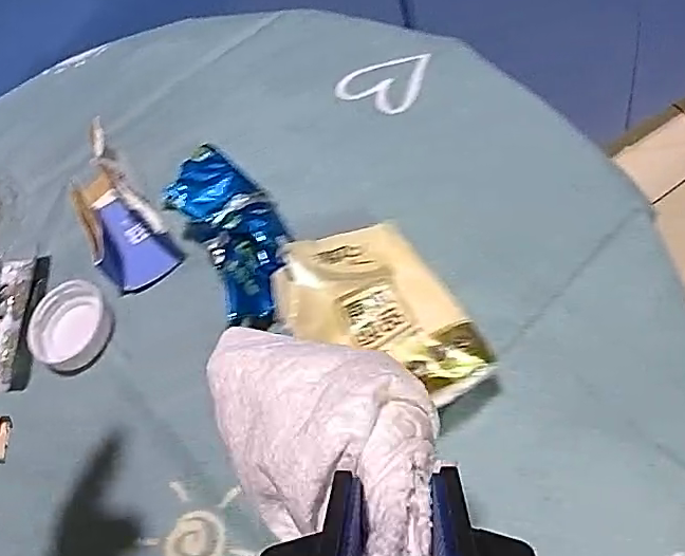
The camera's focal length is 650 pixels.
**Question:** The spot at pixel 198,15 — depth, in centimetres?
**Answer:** 46.8 centimeters.

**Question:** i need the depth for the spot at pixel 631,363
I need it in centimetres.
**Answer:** 20.7 centimeters.

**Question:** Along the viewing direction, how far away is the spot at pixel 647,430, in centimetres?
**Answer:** 19.2 centimeters.

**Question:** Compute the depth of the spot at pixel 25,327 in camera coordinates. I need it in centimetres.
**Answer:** 27.7 centimeters.

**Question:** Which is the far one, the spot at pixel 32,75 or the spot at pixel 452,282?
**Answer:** The spot at pixel 32,75.

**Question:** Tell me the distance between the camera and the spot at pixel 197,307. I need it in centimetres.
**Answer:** 26.1 centimeters.

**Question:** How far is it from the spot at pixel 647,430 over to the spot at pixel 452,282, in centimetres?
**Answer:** 8.9 centimeters.

